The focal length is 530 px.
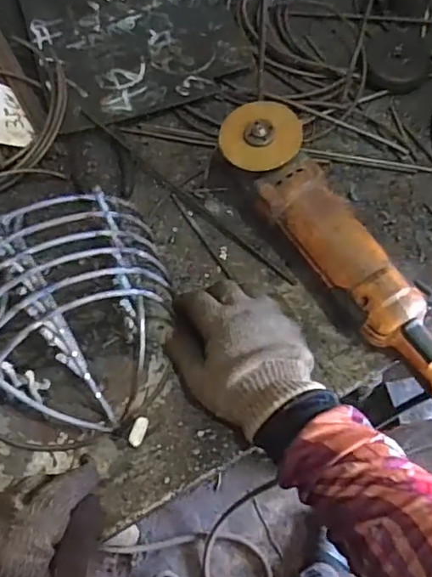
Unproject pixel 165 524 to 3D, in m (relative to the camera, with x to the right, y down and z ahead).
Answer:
(-0.116, 0.539, 1.259)

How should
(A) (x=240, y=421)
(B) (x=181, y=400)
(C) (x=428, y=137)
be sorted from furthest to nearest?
(C) (x=428, y=137) → (B) (x=181, y=400) → (A) (x=240, y=421)

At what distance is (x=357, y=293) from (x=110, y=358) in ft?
0.770

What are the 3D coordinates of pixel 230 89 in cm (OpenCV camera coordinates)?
(1.7, -23.8, 62.9)

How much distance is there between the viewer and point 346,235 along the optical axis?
0.483 m

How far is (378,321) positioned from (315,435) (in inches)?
4.74

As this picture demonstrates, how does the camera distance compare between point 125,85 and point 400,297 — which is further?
point 125,85

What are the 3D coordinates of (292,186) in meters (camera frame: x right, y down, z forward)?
(0.072, -0.096, 0.501)

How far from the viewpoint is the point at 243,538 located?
1.236m

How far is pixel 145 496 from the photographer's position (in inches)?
17.84

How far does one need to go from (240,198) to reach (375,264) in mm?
174

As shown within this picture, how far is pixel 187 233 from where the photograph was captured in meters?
0.565

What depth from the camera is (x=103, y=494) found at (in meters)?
0.453

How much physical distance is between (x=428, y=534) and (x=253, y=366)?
165 millimetres

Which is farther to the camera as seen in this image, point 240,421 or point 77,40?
point 77,40

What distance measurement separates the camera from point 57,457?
466 millimetres

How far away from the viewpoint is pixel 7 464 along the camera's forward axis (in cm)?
46.2

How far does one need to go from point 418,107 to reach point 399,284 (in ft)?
0.941

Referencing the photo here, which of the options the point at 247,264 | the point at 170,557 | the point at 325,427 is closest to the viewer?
the point at 325,427

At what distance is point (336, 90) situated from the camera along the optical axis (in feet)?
2.046

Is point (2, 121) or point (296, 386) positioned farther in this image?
point (2, 121)

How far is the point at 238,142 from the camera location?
1.658 ft

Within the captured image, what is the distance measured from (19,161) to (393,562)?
19.97 inches
